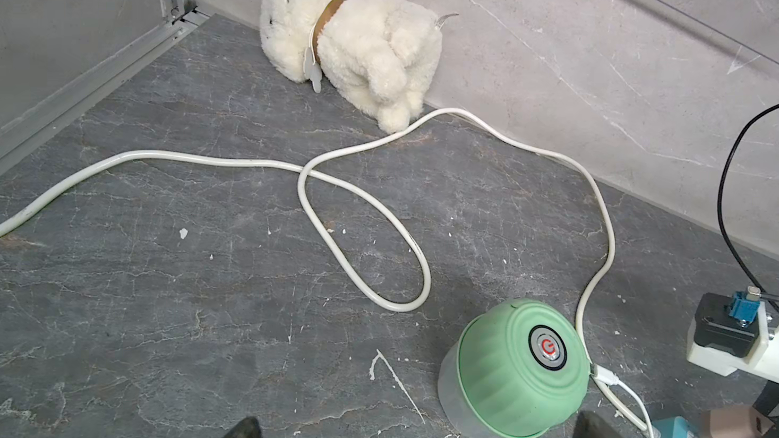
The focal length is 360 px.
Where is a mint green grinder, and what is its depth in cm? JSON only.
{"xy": [514, 375], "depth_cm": 22.8}
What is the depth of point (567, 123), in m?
0.575
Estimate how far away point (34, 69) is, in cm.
38.4
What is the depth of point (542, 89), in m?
0.546
